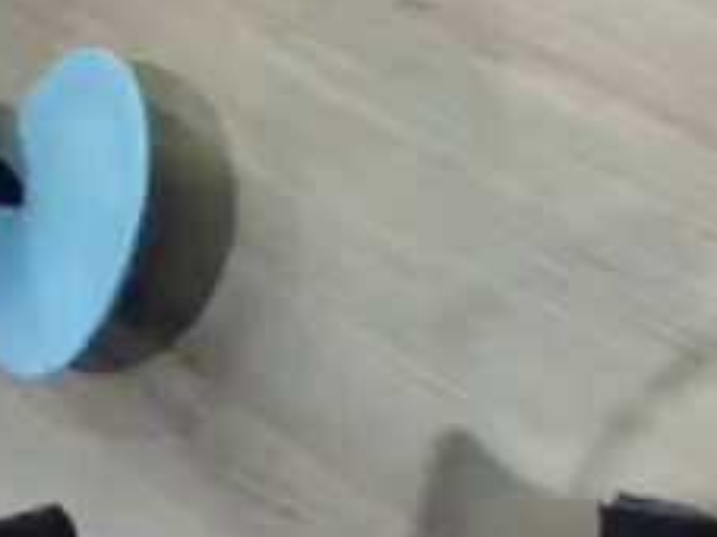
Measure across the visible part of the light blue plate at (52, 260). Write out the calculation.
True size: about 11.2 cm
Edge pixels: (12, 370), (116, 58)
Size in pixels = sqrt((116 - 12)^2 + (370 - 58)^2) = 329 px
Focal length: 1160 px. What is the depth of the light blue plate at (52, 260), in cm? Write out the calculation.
Depth = focal length * true size / size in pixels = 1160 * 11.2 / 329 = 39.5 cm
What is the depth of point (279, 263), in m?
0.401
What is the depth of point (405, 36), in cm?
38.1
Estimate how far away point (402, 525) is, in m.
0.388
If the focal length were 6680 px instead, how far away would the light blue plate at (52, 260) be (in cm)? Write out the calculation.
Depth = focal length * true size / size in pixels = 6680 * 11.2 / 329 = 227.4 cm
